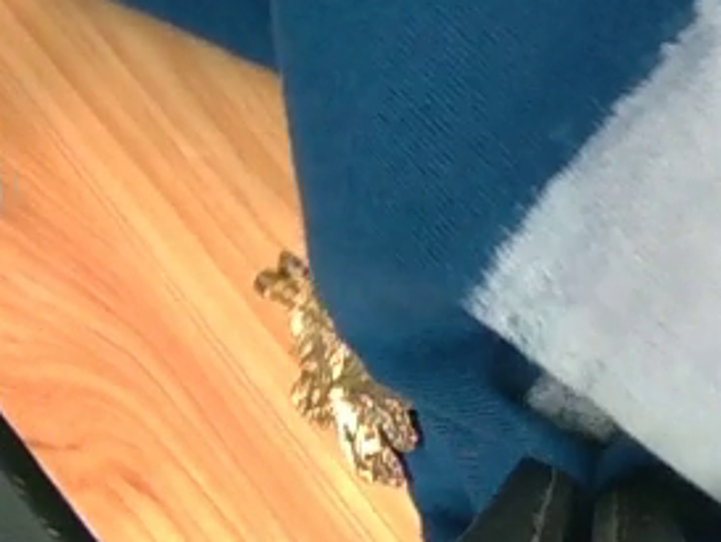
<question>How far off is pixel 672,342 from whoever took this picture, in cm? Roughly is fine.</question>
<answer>From the viewpoint of this photo, pixel 672,342 is 12 cm away.</answer>
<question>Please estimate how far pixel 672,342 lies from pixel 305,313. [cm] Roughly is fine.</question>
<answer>The direct distance between pixel 672,342 and pixel 305,313 works out to 11 cm.</answer>
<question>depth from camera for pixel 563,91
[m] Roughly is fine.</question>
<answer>Along the camera's viewing axis, pixel 563,91 is 0.12 m out.</answer>
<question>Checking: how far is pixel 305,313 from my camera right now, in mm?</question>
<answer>The depth of pixel 305,313 is 217 mm.</answer>
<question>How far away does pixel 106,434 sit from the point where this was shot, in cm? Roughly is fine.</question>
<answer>Pixel 106,434 has a depth from the camera of 24 cm.</answer>
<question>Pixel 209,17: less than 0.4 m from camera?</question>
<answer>yes</answer>
